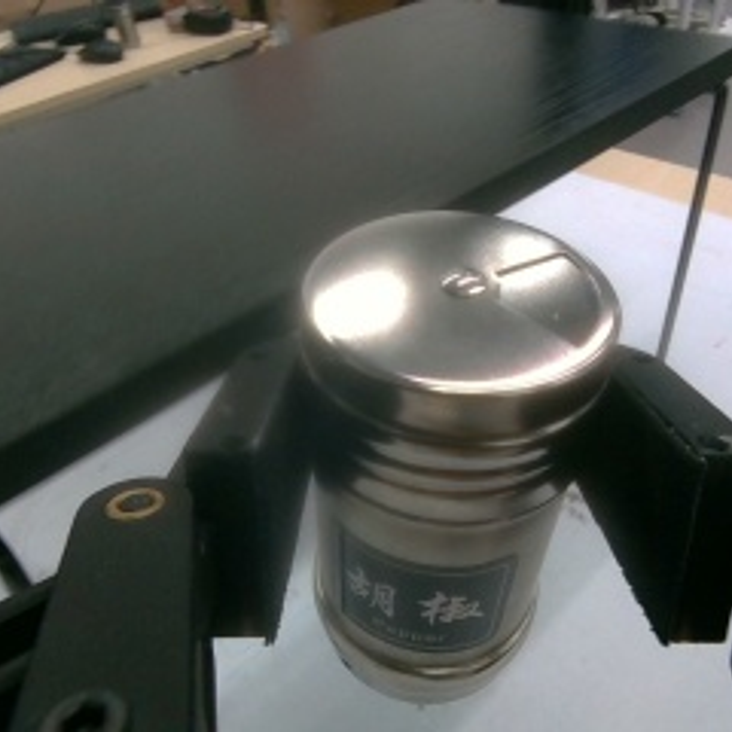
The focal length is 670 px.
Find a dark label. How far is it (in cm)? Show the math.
Position in the image: (428, 608)
Edge pixels: (344, 586), (501, 609)
Size in pixels = √((501 - 344)² + (609 - 586)²) = 159 px
Physical size ≈ 2.2 cm
Depth = focal length · physical size / size in pixels = 670 · 2.2 / 159 = 9.3 cm
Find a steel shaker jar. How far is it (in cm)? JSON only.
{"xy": [462, 315], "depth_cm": 7.6}
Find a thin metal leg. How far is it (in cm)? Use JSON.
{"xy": [721, 93], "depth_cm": 31.7}
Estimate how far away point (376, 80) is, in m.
0.301
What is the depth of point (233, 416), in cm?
7.6
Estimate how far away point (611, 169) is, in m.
0.715
